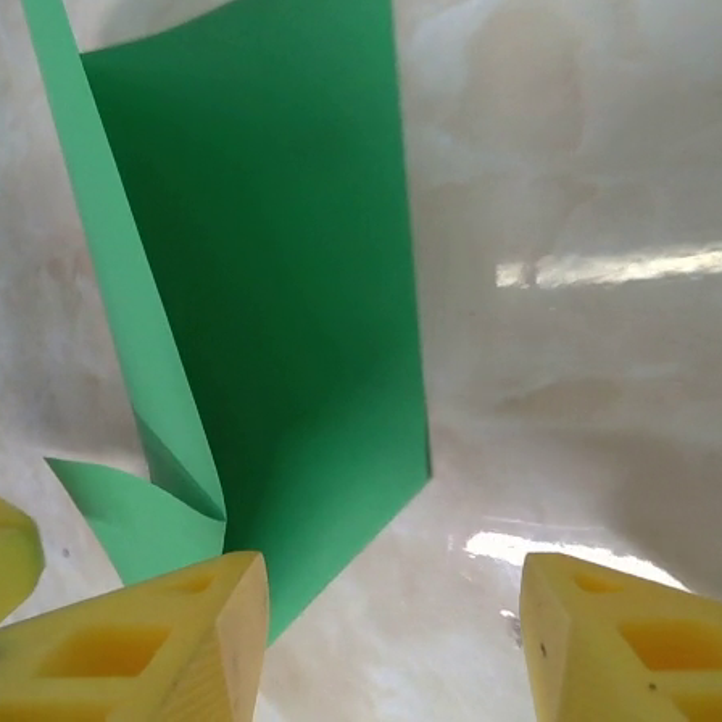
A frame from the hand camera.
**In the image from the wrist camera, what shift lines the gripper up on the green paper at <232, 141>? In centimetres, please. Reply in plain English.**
Jog 3.5 centimeters to the left and 5.2 centimeters up.

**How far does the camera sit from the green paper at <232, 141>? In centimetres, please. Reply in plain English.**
It's about 13.9 centimeters away.

